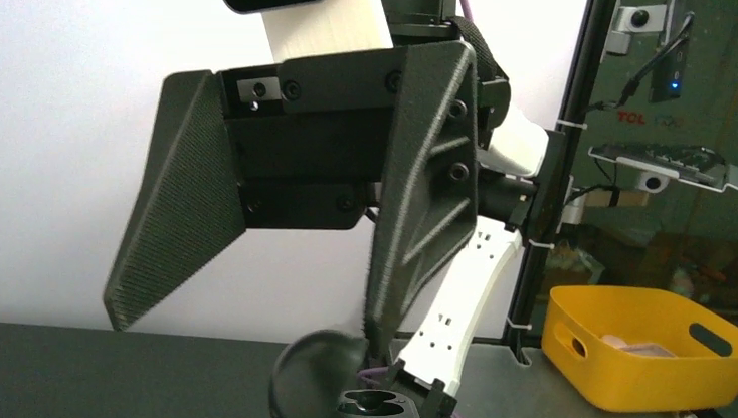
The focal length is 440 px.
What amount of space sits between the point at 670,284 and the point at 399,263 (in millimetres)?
3560

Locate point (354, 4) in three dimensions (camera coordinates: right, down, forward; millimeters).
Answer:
(-5, -77, 164)

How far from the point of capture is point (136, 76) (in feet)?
2.052

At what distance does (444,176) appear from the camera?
14.7cm

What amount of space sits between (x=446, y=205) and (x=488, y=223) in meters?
0.364

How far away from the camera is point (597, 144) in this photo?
27.43 inches

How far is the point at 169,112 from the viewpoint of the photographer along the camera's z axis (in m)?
0.158

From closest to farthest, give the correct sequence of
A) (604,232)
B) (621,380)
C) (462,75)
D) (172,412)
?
(462,75), (172,412), (621,380), (604,232)

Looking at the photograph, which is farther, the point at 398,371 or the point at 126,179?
the point at 126,179

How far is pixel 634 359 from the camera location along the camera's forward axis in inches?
24.52

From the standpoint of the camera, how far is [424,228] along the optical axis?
0.434 ft

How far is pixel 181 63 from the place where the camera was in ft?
2.048

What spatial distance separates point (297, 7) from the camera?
16.4cm

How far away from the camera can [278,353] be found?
0.706m

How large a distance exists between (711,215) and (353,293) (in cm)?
302.0

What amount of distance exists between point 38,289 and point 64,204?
161mm

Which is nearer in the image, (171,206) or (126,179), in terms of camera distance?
(171,206)

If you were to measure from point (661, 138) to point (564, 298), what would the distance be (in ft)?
7.536

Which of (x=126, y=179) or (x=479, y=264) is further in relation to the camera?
(x=126, y=179)

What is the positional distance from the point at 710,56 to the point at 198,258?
309.9 cm

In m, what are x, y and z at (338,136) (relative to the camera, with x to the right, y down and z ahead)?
(-0.012, -0.028, 0.169)

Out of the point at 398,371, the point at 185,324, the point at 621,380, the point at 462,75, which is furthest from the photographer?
the point at 185,324

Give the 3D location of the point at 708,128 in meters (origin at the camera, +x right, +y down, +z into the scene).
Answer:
(1.987, -0.474, 2.541)
